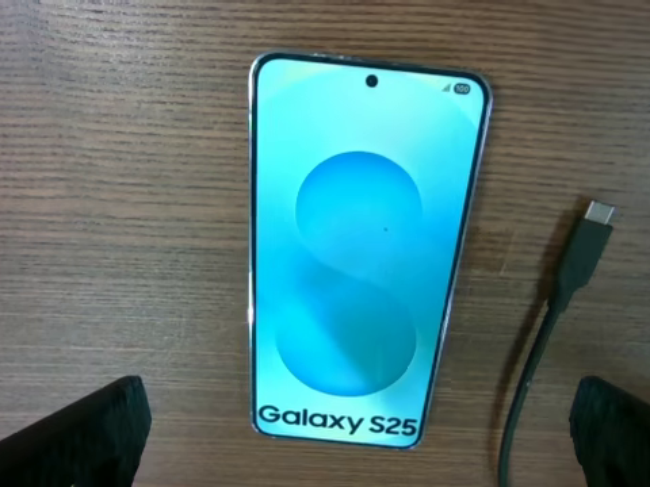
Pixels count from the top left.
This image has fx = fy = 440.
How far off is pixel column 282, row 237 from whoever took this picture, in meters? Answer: ~0.147 meters.
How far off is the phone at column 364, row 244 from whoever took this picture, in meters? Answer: ~0.144 meters.
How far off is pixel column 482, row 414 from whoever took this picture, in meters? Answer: ~0.180 meters.
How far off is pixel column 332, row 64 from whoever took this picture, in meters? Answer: ~0.125 meters.
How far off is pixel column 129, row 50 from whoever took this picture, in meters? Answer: ~0.137 meters.
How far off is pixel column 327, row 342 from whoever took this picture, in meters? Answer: ~0.161 meters.
